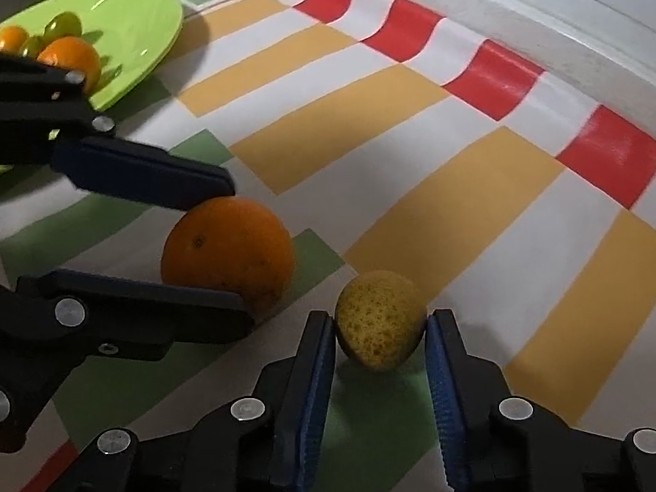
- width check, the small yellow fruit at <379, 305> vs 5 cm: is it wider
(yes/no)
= no
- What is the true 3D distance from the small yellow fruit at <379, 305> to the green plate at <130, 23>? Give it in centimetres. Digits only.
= 26.0
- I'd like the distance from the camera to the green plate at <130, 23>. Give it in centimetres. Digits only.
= 25.1
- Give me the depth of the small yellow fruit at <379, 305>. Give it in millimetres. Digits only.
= 113
